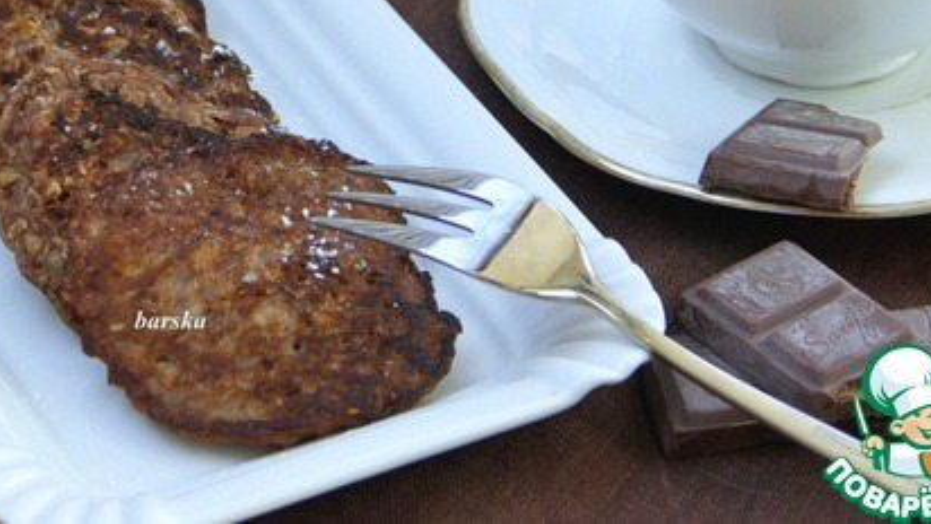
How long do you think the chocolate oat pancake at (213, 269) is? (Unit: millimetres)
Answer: Approximately 91 millimeters.
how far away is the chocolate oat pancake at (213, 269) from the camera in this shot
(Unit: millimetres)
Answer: Estimated at 527 millimeters.
